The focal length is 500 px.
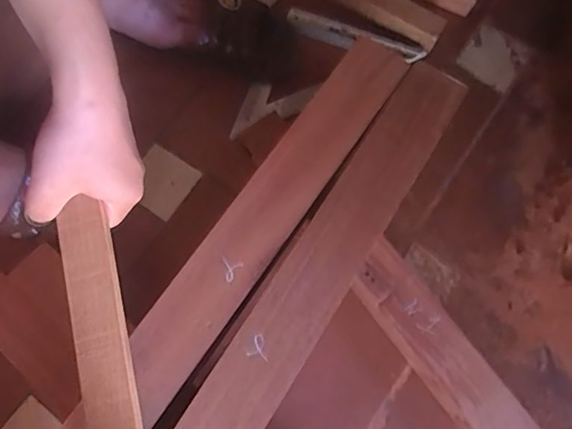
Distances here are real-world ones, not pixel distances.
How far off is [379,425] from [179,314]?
10.30 inches

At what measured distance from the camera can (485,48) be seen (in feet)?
2.185

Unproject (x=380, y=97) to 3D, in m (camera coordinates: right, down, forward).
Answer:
(0.082, -0.104, 0.459)

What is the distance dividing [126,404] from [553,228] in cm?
49.9

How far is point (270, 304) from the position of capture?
396 mm

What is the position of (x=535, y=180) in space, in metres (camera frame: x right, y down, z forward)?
(0.281, -0.040, 0.614)

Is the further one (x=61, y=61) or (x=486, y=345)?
(x=486, y=345)

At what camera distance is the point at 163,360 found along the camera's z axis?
37.7cm

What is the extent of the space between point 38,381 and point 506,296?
494 millimetres

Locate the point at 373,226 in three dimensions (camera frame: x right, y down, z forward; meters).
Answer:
(0.070, 0.010, 0.429)

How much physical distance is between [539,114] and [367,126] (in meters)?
0.306

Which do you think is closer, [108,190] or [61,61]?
[61,61]

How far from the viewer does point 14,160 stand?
1.508 ft

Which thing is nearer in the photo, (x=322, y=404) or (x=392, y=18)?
(x=322, y=404)

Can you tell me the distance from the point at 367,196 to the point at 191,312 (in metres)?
0.177

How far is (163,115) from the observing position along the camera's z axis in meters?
0.577

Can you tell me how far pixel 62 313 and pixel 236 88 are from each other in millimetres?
317

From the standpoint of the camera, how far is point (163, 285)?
21.89 inches

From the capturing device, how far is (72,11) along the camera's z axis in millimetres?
292

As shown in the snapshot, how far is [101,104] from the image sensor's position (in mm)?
313

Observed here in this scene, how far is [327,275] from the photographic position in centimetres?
40.8

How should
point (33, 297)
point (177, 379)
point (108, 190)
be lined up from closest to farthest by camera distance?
point (108, 190) < point (177, 379) < point (33, 297)

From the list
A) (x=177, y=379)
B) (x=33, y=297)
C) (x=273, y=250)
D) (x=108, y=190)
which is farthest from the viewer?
(x=33, y=297)
